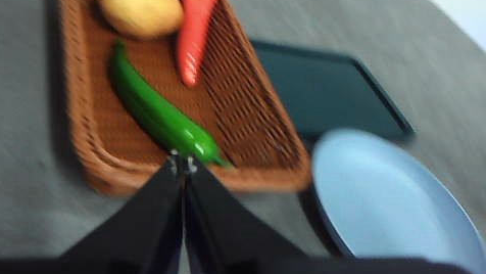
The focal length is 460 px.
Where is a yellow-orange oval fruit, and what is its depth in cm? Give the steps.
Location: (140, 4)
Edge pixels: (98, 1), (182, 10)
Apparent span = √((182 − 98)² + (10 − 1)²) = 84 px
True span ≈ 8.4 cm
Distance from the camera = focal length × true span ÷ apparent span = 460 × 8.4 ÷ 84 = 46.0 cm
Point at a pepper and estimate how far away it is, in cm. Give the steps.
Location: (158, 111)
Edge pixels: (144, 130), (171, 104)
Apparent span = √((171 − 144)² + (130 − 104)²) = 37 px
True span ≈ 3.2 cm
Distance from the camera = focal length × true span ÷ apparent span = 460 × 3.2 ÷ 37 = 39.8 cm
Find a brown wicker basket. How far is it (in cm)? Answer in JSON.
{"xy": [85, 126], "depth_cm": 30.7}
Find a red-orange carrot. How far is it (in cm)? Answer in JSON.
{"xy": [194, 23], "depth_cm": 47.5}
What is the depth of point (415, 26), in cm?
94.1
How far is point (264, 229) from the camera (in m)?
0.088
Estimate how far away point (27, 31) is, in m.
0.436
